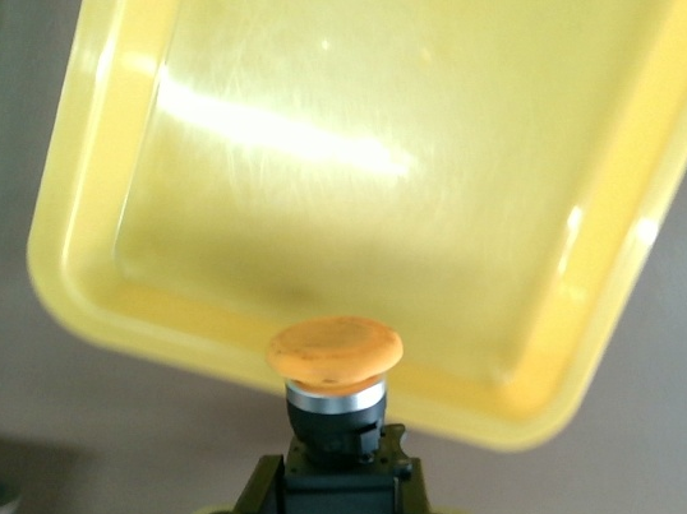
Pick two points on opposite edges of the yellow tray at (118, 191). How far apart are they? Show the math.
True size ≈ 26.8 cm
Edge pixels: (61, 97), (657, 231)
Size in pixels = √((657 − 61)² + (231 − 97)²) = 611 px
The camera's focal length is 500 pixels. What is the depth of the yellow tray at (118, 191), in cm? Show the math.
Distance from the camera = focal length × true size / size in pixels = 500 × 26.8 / 611 = 21.9 cm
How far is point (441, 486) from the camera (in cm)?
28.9
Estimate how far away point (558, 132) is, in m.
0.250
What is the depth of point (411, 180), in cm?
24.4
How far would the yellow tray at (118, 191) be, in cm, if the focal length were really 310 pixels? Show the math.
Distance from the camera = focal length × true size / size in pixels = 310 × 26.8 / 611 = 13.6 cm
